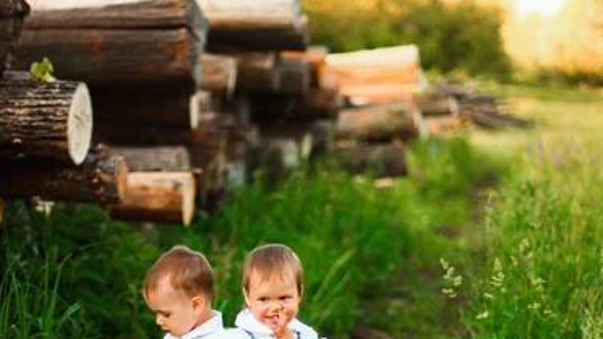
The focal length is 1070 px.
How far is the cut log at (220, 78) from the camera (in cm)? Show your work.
Opposite edges: (218, 54), (218, 96)
Real size ≈ 33.2 cm
Size in the image = 96 − 54 = 42 px
Distance from the camera = focal length × real size / size in the image = 1070 × 33.2 / 42 = 845.8 cm
